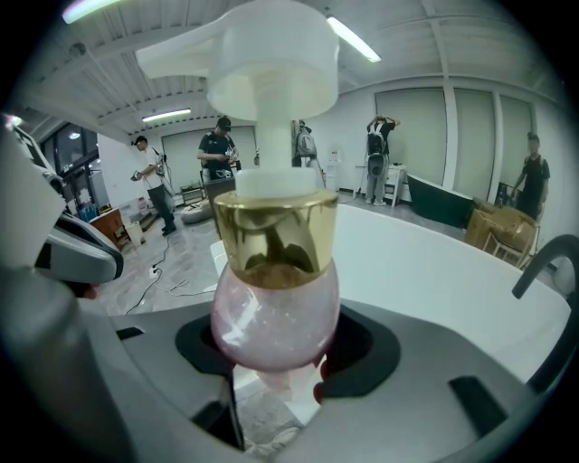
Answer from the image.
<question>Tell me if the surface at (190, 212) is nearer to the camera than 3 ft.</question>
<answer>No.</answer>
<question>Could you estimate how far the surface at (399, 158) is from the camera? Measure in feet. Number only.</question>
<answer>7.7</answer>
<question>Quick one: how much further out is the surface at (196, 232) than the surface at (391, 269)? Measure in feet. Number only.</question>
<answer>4.9</answer>
